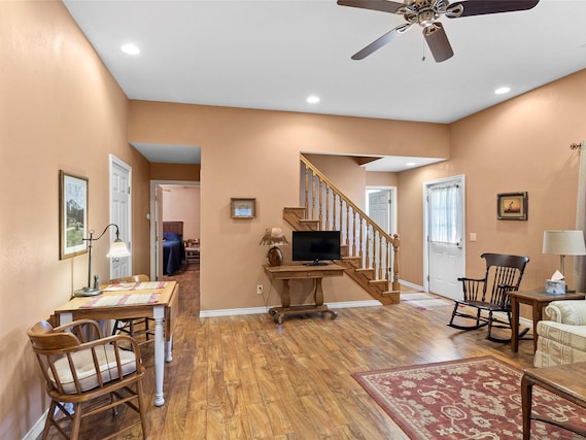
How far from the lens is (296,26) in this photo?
2.78m

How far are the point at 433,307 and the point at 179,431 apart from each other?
4.18 meters

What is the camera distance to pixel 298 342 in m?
3.62

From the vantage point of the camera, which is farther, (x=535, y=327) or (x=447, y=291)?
(x=447, y=291)

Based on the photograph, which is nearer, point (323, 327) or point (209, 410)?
point (209, 410)

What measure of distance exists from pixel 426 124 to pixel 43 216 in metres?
5.36

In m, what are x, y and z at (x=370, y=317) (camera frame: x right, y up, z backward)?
(1.08, -1.37, -4.52)

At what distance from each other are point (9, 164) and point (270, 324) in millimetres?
3220

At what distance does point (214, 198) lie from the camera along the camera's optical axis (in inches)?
182

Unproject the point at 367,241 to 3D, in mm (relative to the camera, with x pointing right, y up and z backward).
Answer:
(1173, -341, -5104)

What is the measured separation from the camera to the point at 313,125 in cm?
500

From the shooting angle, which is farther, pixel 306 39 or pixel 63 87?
pixel 306 39

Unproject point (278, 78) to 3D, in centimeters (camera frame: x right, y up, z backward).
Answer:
(-17, 165, -378)

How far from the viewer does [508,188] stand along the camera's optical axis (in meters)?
4.43

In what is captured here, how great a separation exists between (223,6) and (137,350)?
2.55 m

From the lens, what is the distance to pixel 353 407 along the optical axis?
7.69 feet

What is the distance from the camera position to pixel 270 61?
3380mm

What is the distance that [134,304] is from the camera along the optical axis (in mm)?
2346

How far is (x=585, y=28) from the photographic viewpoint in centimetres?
277

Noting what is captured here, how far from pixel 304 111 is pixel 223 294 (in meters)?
2.96

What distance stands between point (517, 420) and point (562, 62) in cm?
352

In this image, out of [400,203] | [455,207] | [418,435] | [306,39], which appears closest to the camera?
[418,435]

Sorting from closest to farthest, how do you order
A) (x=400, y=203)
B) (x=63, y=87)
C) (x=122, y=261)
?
1. (x=63, y=87)
2. (x=122, y=261)
3. (x=400, y=203)
